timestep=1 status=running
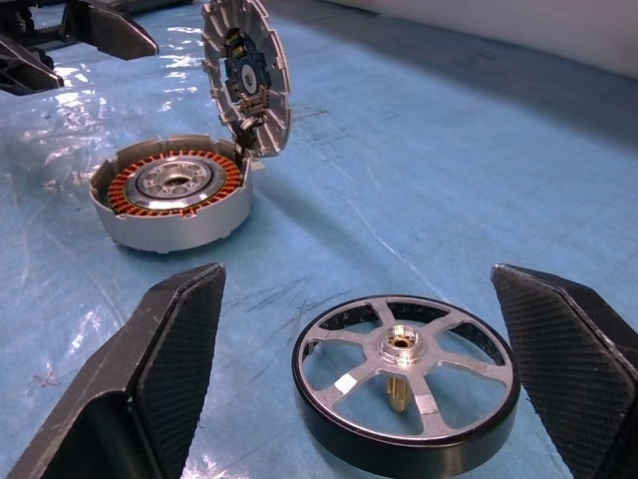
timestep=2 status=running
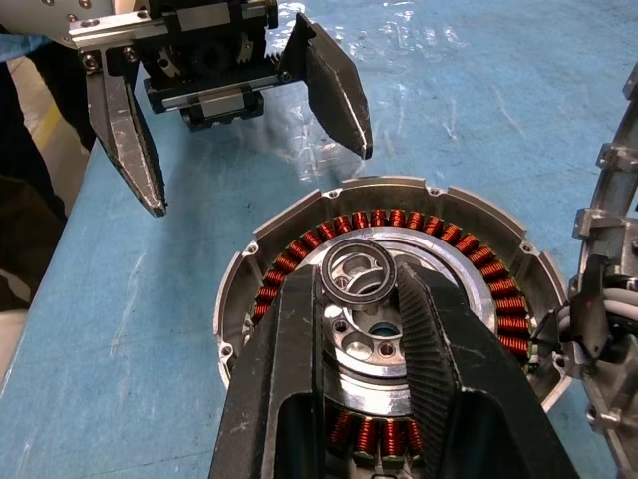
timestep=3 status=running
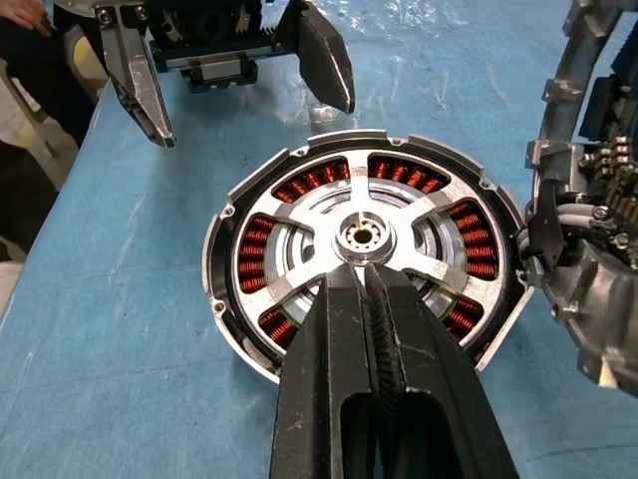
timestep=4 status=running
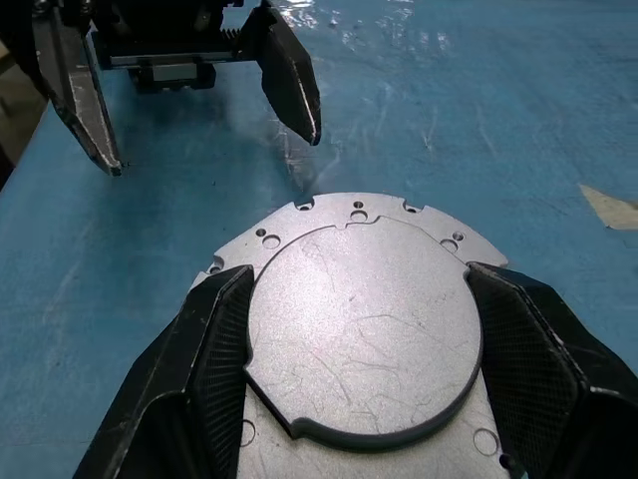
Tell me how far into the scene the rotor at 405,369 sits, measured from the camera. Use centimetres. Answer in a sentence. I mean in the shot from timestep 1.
Looking through the camera, the rotor at 405,369 is about 13.8 centimetres away.
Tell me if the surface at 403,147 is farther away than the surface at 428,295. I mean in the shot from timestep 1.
yes
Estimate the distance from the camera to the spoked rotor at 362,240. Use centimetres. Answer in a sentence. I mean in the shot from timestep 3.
The camera sees the spoked rotor at 362,240 at a depth of 11.8 centimetres.
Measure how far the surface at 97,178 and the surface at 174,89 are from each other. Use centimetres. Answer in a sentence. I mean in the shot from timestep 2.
Going straight from the surface at 97,178 to the surface at 174,89 covers 8.1 centimetres.
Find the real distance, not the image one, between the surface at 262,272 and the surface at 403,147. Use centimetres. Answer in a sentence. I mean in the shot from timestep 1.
The distance from the surface at 262,272 to the surface at 403,147 is 18.3 centimetres.
